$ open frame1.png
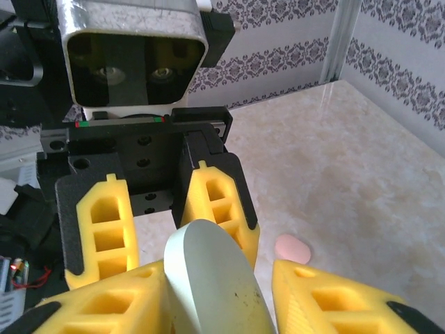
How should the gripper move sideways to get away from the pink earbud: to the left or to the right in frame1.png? left
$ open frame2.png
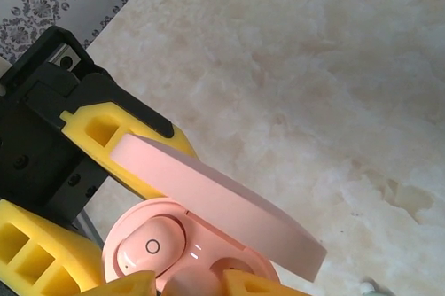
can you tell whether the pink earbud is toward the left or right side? left
